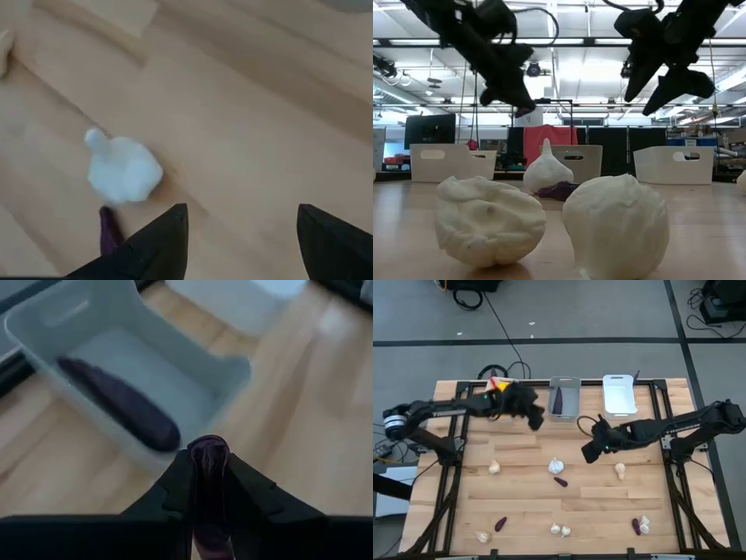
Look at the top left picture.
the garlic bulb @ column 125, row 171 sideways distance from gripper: Left by 8.3 cm.
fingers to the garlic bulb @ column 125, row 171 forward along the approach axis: 12.0 cm.
